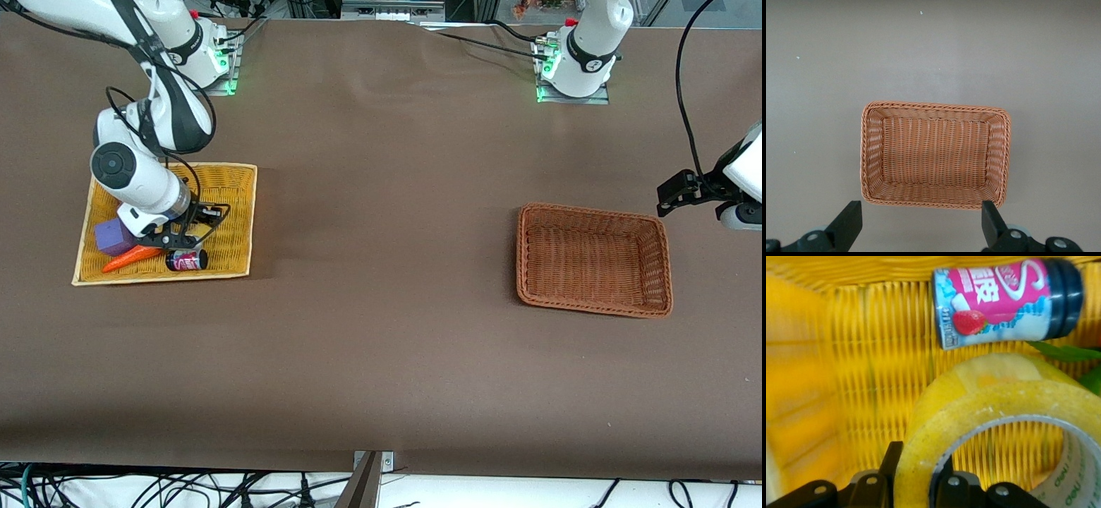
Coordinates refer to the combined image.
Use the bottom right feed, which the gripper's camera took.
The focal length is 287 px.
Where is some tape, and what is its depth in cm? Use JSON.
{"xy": [1027, 451], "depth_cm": 22.9}
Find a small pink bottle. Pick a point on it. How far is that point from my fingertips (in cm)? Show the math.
Where the fingertips would meet: pixel (921, 460), depth: about 16.4 cm
Small pink bottle: pixel (1005, 303), depth: about 15.1 cm
Ahead = object depth - fingertip depth = 15.1 - 16.4 = -1.3 cm
Right of the fingertips: about 4.5 cm
Down from the fingertips: about -8.7 cm
Straight-line distance = sqrt(ahead^2 + right^2 + down^2) = sqrt((-1.3)^2 + 4.5^2 + (-8.7)^2) = 9.9 cm
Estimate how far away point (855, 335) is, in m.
0.20
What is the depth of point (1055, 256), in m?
0.17
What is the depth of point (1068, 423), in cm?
11.4
